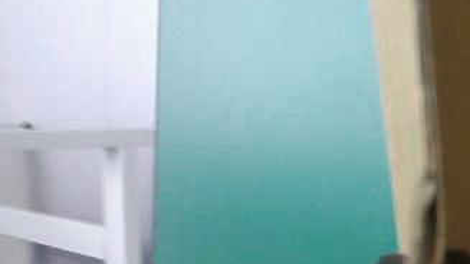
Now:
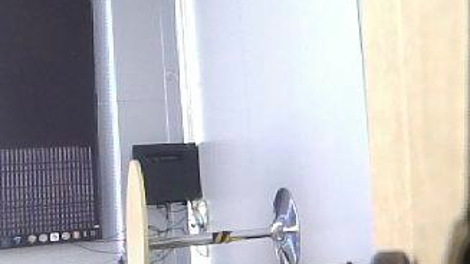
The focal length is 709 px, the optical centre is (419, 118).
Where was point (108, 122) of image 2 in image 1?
out of view
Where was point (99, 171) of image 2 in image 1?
out of view
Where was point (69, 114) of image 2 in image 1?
out of view
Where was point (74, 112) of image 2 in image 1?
out of view
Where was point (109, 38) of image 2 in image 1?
out of view
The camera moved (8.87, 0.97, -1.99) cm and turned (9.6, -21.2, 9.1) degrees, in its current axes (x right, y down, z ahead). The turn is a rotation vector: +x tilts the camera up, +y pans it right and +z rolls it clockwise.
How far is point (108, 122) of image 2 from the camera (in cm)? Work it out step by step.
Same point in image 1: out of view, so can't triangulate
Depth by eye ≈ 427.3 cm
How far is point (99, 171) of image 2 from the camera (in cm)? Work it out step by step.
Same point in image 1: out of view, so can't triangulate
Depth by eye ≈ 426.3 cm
